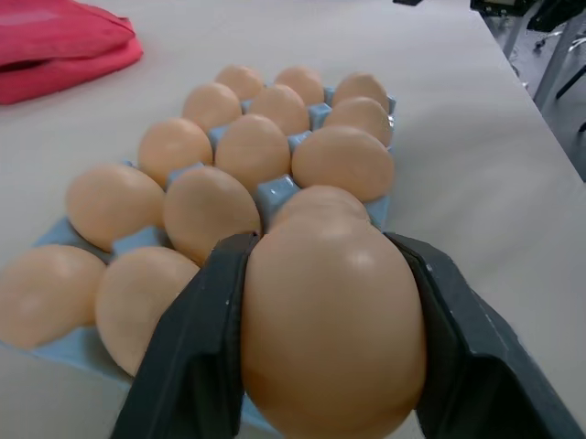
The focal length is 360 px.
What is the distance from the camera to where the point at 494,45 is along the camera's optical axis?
437mm

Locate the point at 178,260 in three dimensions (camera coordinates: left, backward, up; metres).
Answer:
(0.040, -0.127, -0.014)

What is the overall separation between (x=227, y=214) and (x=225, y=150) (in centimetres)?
5.5

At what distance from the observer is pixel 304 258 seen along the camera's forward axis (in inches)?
2.68

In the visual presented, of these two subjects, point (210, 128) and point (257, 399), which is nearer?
point (257, 399)

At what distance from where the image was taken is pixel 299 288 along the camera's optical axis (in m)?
0.065

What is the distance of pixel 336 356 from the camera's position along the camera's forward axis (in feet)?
0.202

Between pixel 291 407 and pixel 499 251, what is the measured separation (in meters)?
0.157

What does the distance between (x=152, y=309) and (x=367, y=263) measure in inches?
3.00

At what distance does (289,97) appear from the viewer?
0.676 ft

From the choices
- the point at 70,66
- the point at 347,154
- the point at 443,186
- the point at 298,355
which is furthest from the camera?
the point at 70,66

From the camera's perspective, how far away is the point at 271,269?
0.069 meters

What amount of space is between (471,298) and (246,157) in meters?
0.138

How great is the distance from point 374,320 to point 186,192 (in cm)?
10.6

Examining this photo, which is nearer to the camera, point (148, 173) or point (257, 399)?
point (257, 399)

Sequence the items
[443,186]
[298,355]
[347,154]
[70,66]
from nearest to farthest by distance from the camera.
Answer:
[298,355]
[347,154]
[443,186]
[70,66]

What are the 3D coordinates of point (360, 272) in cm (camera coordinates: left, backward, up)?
(-1.2, -6.6, -0.9)

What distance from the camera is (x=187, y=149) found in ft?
0.593

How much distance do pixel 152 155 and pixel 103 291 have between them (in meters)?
0.079

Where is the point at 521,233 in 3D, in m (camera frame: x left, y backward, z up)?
(-0.121, -0.189, -0.007)

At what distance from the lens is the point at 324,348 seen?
0.062 m

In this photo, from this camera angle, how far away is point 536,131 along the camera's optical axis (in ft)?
0.902

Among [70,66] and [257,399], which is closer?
[257,399]
